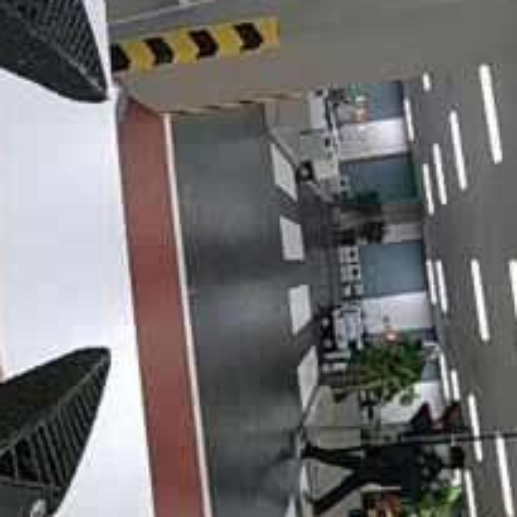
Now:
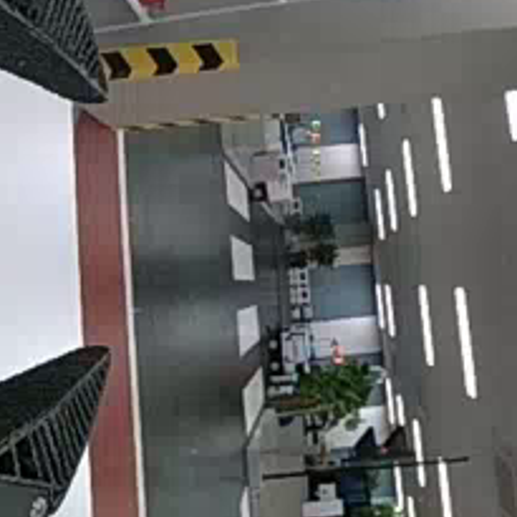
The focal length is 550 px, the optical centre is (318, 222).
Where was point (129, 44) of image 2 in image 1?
[170, 28]
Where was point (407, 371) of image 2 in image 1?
[461, 347]
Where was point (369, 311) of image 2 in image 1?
[421, 287]
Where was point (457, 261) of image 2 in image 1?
[512, 233]
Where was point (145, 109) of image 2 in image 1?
[188, 93]
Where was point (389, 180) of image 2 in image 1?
[437, 153]
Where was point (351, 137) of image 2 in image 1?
[397, 111]
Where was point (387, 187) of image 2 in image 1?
[435, 161]
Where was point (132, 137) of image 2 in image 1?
[179, 121]
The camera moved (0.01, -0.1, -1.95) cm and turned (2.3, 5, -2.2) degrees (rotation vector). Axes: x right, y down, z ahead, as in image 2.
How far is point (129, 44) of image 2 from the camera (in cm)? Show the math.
Match in image 1: (170, 28)
Lens distortion: small
With the camera's turn undone = (170, 28) rotated by (-2.3, -5, 2.2) degrees = (127, 41)
Shift in y = 41 − 44 = -3 px, too small to triangulate
Estimated depth ≈ 224.0 cm
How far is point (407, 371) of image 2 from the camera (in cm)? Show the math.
Match in image 1: (461, 347)
Lens distortion: small
With the camera's turn undone = (461, 347) rotated by (-2.3, -5, 2.2) degrees = (407, 372)
Shift in y = 372 − 371 = 1 px, too small to triangulate
Estimated depth ≈ 1013.2 cm
